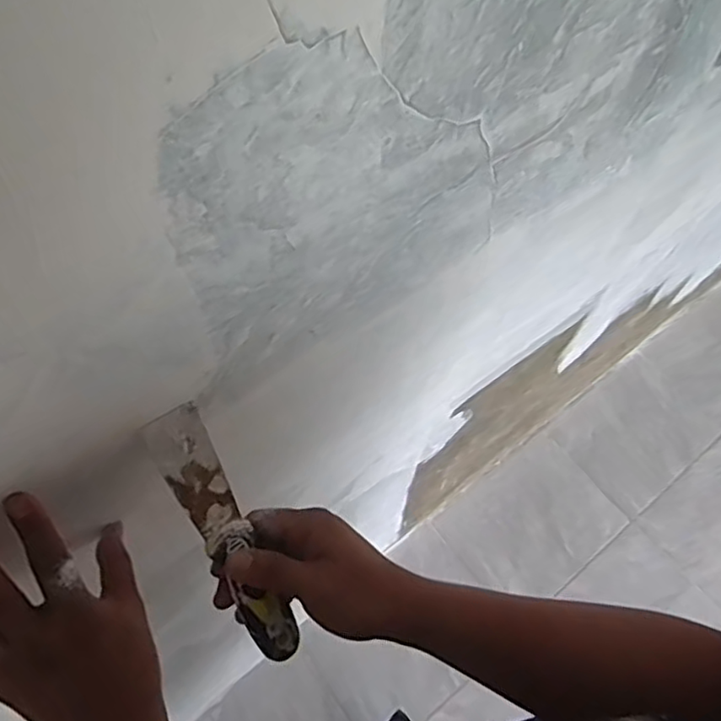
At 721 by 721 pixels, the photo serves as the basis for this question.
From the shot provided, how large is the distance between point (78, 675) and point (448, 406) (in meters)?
0.57

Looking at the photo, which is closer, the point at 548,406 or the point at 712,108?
the point at 712,108

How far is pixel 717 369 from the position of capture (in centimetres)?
166.3

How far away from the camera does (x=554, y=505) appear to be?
1506 millimetres

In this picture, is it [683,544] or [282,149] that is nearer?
[282,149]

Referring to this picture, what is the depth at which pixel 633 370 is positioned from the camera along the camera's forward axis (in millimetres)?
1648

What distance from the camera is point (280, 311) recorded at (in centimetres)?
38.7

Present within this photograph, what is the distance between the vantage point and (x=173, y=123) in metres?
0.23

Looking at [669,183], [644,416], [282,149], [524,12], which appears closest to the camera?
[282,149]

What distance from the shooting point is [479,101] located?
0.35 metres

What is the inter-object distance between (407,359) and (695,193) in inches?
19.76

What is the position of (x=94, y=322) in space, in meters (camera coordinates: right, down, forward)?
(-0.120, -0.017, 0.286)

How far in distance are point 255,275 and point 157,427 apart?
11.4 cm

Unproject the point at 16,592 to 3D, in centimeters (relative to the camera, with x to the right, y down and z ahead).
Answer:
(-19.1, 12.9, 35.9)

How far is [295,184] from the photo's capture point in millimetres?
305

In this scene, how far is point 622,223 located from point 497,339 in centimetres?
19.7

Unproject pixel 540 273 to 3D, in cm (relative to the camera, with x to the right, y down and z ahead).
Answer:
(19.3, -9.3, 67.6)

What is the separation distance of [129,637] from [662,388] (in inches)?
60.79

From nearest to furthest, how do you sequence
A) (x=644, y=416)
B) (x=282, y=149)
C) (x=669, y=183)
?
(x=282, y=149)
(x=669, y=183)
(x=644, y=416)

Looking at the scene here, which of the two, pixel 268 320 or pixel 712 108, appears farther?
pixel 712 108

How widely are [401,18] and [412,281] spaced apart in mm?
223

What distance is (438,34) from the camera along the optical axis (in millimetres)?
293

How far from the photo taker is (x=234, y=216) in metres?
0.30
